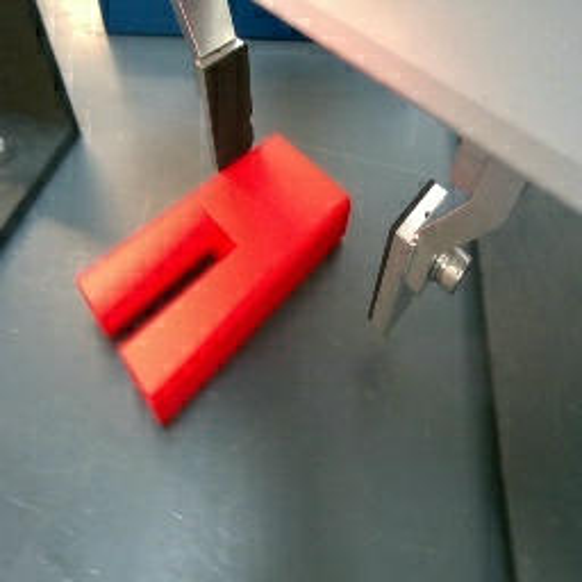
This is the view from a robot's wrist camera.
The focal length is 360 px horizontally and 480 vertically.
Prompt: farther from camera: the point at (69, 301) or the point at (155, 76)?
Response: My answer is the point at (155, 76).

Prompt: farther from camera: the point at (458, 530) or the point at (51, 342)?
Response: My answer is the point at (51, 342).

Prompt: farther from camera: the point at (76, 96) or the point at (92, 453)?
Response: My answer is the point at (76, 96).

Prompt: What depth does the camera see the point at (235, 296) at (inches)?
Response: Roughly 4.9 inches from the viewpoint.

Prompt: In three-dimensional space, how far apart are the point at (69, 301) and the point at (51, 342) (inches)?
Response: Best guess: 0.6 inches.

